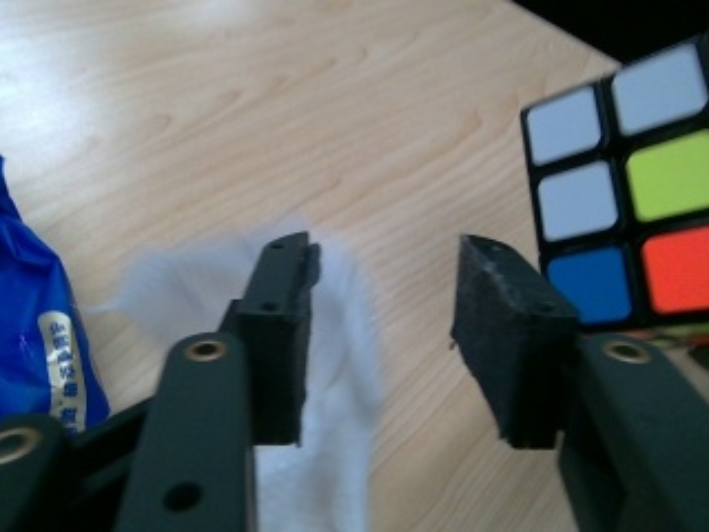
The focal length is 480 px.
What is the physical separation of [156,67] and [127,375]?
0.207m

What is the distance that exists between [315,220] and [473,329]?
0.514 ft

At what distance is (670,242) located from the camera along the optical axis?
0.095 m

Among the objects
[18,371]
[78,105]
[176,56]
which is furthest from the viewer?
[176,56]

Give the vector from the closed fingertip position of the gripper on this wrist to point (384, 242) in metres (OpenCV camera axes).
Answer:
(0.009, -0.014, 0.134)

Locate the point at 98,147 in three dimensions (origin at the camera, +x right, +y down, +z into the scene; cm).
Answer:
(-13.2, -6.1, 24.3)

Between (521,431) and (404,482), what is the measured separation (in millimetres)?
108

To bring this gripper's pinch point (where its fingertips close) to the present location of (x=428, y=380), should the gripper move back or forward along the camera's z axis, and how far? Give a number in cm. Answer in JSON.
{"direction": "forward", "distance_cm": 9.1}

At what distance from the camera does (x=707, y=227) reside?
91 millimetres

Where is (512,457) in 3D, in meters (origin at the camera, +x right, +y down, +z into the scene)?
(0.062, 0.075, 0.190)

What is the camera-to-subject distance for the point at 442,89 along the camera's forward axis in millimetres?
351

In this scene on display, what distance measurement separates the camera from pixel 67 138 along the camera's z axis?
9.53 inches

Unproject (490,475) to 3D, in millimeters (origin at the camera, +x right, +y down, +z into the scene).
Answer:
(51, 79, 184)

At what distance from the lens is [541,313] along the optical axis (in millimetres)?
76

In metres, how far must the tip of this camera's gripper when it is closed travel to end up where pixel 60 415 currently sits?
0.099

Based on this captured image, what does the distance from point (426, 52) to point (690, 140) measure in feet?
1.049

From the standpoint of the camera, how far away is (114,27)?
1.023 feet

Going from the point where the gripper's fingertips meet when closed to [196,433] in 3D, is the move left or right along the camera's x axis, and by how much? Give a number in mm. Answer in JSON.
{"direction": "left", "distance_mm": 24}

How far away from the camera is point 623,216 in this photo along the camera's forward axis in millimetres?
102

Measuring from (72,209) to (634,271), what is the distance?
0.727 ft

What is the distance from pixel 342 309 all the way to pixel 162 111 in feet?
0.522

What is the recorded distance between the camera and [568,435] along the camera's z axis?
75 millimetres

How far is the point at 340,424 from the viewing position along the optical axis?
18.3 centimetres

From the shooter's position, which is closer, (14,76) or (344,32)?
(14,76)

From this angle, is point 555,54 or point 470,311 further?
point 555,54

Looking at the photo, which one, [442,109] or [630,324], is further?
[442,109]

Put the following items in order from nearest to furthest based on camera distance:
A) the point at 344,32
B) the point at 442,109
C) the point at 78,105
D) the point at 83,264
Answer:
the point at 83,264, the point at 78,105, the point at 442,109, the point at 344,32
